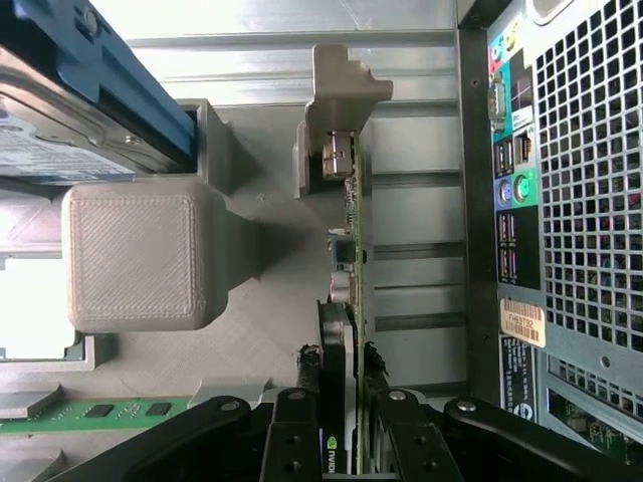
Query: What's the z-distance of the thin green-backed gpu card at pixel [348, 291] from the camera?
Result: 15.2 cm
Query: Compute the depth of the grey plastic holder at pixel [132, 256] in camera coordinates.
Result: 7.3 cm
Query: Please report the distance between the lens and the spot at [481, 17].
Result: 19.6 cm
Query: Which is farther away in this picture, the spot at [223, 270] or the spot at [199, 113]?
Result: The spot at [199, 113]
Query: I need to know which is nearer the camera, the spot at [585, 300] or the spot at [476, 253].
Result: The spot at [585, 300]
